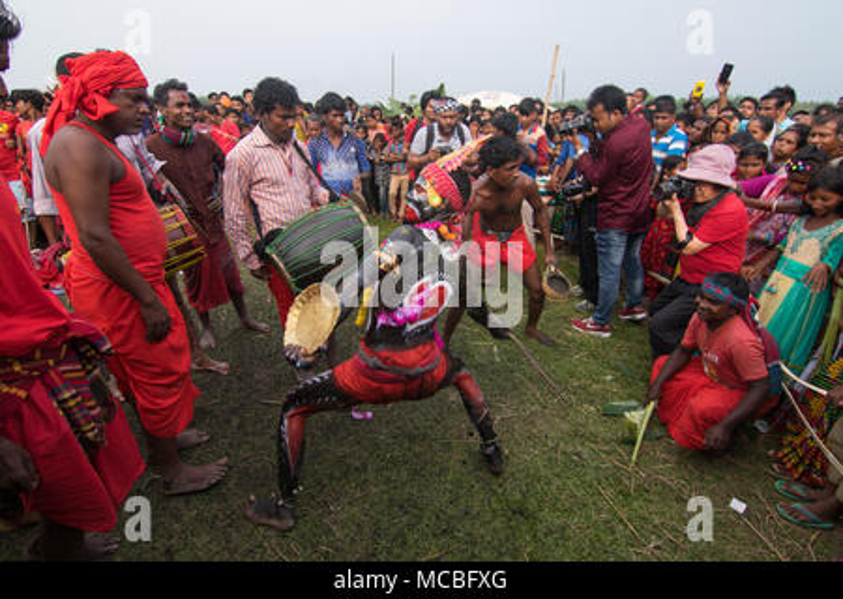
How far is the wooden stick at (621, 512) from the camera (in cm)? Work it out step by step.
Edge pixels: (597, 486), (643, 544)
Physical size: about 43.9 cm
Apparent size = sqrt((643 - 597)^2 + (544 - 486)^2) = 74 px
Focal length: about 460 px
Distance from the camera = focal length * physical size / apparent size = 460 * 43.9 / 74 = 272.9 cm
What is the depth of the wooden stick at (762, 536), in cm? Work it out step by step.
Edge pixels: (742, 515), (783, 561)
Physical size: about 34.8 cm
Apparent size = sqrt((783 - 742)^2 + (561 - 515)^2) = 62 px
Distance from the camera = focal length * physical size / apparent size = 460 * 34.8 / 62 = 258.2 cm
